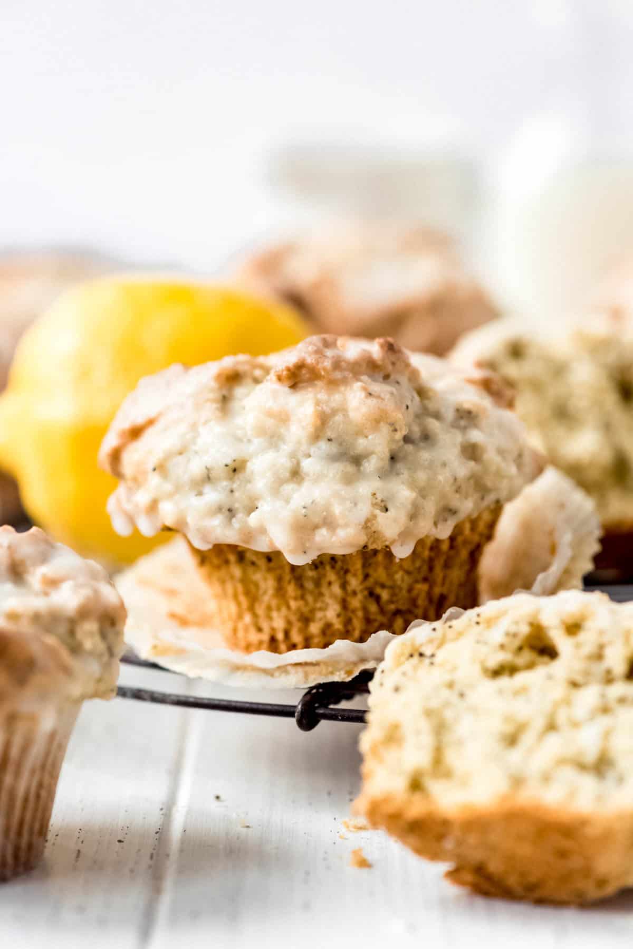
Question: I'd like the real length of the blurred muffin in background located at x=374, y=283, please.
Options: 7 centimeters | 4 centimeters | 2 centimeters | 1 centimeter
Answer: 7 centimeters

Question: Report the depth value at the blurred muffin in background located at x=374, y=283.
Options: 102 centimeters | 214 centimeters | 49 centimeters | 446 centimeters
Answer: 49 centimeters

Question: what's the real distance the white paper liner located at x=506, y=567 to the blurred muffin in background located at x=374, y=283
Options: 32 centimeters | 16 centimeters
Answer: 16 centimeters

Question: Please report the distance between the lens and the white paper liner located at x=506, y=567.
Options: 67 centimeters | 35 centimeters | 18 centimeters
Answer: 35 centimeters

